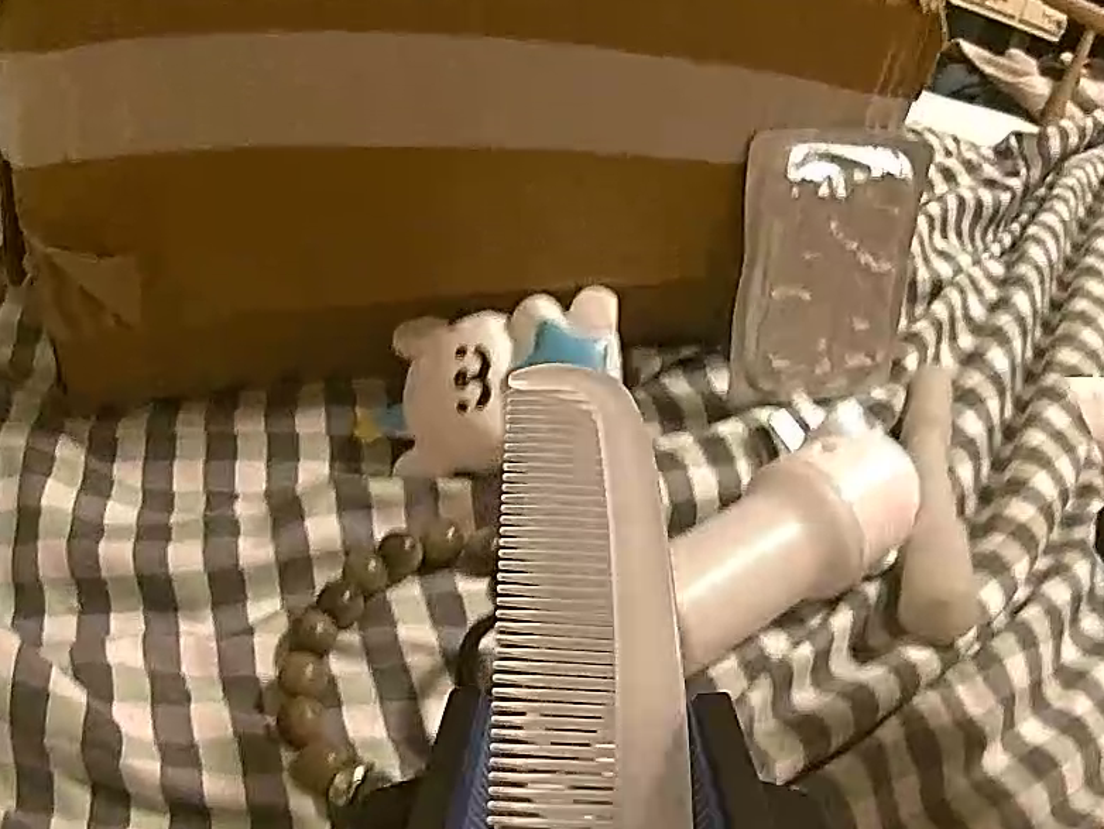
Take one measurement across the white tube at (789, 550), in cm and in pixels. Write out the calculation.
Actual size ≈ 3.7 cm
Endpoints: (753, 483), (817, 600)
Size in pixels = √((817 - 753)² + (600 - 483)²) = 133 px
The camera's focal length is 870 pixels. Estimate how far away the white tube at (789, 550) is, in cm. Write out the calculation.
Distance = focal length × actual size / size in pixels = 870 × 3.7 / 133 = 24.2 cm
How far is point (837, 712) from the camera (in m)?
0.203
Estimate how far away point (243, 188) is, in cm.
19.2
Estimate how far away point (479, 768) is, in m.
0.103
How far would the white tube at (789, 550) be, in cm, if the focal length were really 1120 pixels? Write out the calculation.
Distance = focal length × actual size / size in pixels = 1120 × 3.7 / 133 = 31.2 cm
